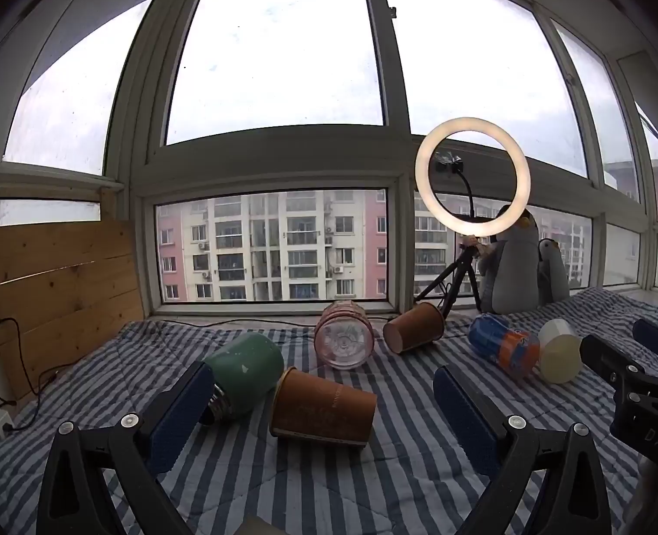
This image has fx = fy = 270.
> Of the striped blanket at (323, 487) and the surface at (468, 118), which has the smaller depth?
striped blanket at (323, 487)
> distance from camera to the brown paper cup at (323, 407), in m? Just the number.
0.198
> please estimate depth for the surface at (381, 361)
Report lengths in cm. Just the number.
37.6
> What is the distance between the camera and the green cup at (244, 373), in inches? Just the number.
9.7
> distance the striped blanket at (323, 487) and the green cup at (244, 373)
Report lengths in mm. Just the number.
138
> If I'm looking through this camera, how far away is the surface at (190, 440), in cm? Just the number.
19.6
